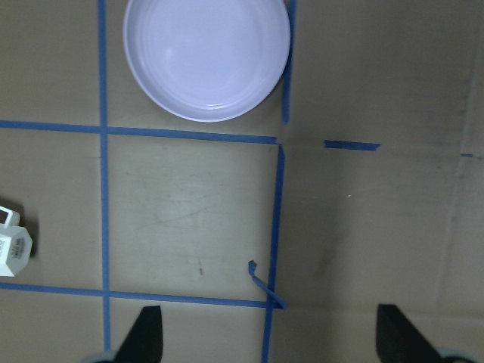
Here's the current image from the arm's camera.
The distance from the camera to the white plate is 444 millimeters.
